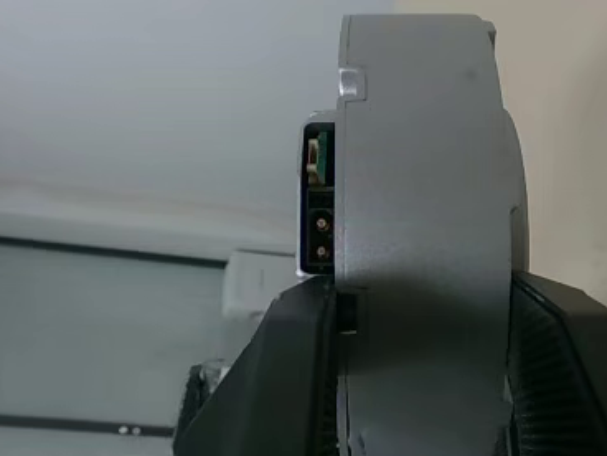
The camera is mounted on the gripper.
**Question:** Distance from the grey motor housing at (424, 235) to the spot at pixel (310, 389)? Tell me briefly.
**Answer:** It's about 3.1 centimeters.

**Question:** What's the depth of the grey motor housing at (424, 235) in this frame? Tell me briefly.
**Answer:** Estimated at 8.9 centimeters.

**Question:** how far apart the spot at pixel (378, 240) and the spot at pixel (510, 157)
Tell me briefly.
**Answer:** Best guess: 2.3 centimeters.

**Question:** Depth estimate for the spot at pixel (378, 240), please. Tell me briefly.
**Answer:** About 8.9 centimeters.

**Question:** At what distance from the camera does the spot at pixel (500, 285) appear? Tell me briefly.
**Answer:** I'd estimate 8.7 centimeters.

